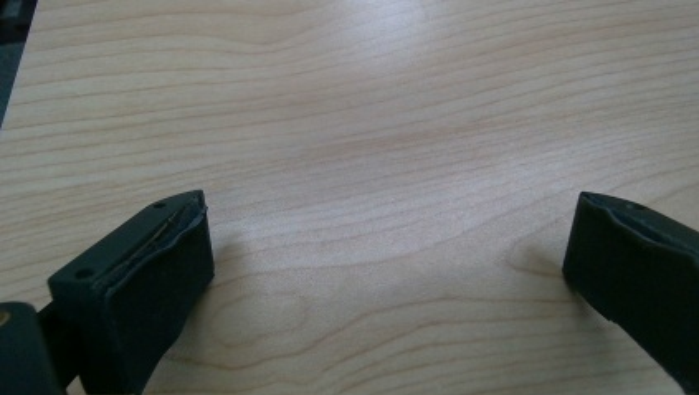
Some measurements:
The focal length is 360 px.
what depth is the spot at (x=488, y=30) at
Around 133 mm.

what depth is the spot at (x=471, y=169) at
Around 110 mm.

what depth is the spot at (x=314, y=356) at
Around 89 mm.

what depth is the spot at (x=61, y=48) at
Around 131 mm.

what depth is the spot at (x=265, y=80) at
Around 124 mm.

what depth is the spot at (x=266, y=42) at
Around 131 mm.

